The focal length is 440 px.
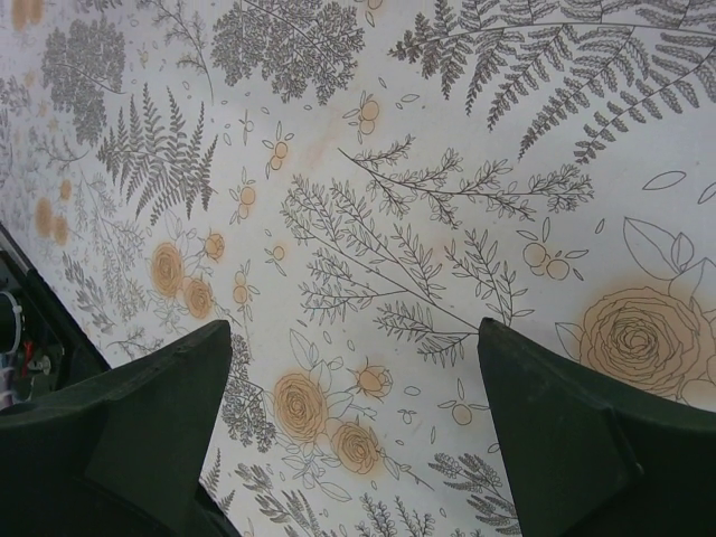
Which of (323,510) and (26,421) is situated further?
(323,510)

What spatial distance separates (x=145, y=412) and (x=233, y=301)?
0.630 ft

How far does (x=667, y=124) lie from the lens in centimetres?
14.9

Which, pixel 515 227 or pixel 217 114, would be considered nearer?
pixel 515 227

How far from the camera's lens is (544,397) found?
96mm

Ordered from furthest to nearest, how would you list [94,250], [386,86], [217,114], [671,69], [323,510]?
[94,250]
[217,114]
[323,510]
[386,86]
[671,69]

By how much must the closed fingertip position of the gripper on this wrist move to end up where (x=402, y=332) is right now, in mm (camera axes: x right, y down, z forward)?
(22, 9, 62)

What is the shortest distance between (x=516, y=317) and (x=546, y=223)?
0.130 ft

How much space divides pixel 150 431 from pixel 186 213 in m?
0.236

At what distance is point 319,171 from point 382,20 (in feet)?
0.259

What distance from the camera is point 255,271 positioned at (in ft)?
0.872

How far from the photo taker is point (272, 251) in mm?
257

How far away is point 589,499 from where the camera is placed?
0.254 ft

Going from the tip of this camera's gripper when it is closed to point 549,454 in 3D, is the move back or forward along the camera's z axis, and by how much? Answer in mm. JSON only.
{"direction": "back", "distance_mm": 56}

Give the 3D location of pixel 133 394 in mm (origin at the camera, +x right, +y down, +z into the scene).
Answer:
(-44, 23, 85)

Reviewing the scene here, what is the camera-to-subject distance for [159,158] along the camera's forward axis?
0.317m

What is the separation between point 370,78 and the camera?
215mm

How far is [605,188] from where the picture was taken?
16.1 cm

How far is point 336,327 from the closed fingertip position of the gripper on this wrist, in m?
0.085

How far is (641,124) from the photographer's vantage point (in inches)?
6.04

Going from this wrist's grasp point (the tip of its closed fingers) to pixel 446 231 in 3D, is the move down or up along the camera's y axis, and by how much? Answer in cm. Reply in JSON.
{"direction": "up", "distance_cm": 3.8}

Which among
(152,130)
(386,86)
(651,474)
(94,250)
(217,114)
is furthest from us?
(94,250)

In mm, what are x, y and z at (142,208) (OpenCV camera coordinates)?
(-164, -49, 332)

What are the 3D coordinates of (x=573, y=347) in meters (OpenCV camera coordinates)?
(0.083, 0.029, 0.169)

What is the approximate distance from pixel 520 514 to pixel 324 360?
141 mm

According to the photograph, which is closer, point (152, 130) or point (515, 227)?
point (515, 227)

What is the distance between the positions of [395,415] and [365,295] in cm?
6.0
